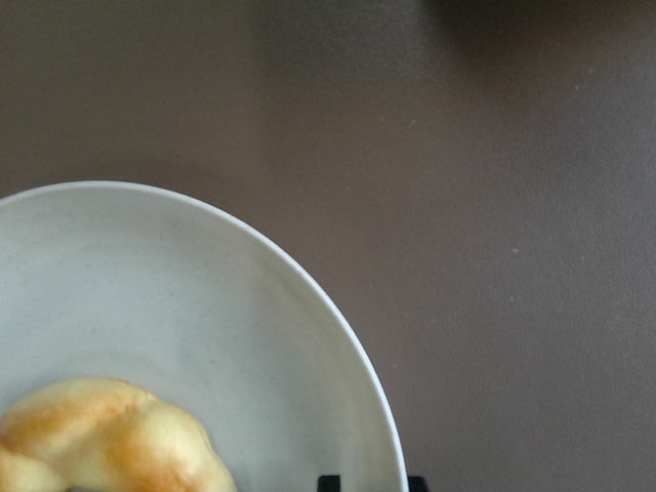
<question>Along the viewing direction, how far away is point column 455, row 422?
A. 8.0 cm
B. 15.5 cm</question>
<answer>B</answer>
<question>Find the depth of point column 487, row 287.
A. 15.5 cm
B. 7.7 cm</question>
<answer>A</answer>
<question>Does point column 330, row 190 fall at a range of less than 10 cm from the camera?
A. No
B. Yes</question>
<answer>A</answer>
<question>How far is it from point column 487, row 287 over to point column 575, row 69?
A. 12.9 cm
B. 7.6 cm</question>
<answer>B</answer>
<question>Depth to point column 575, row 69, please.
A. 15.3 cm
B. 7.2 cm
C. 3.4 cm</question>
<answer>A</answer>
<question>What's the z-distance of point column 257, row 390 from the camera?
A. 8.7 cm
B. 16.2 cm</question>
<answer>B</answer>
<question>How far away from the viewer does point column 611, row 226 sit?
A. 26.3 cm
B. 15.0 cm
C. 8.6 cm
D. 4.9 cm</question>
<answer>B</answer>
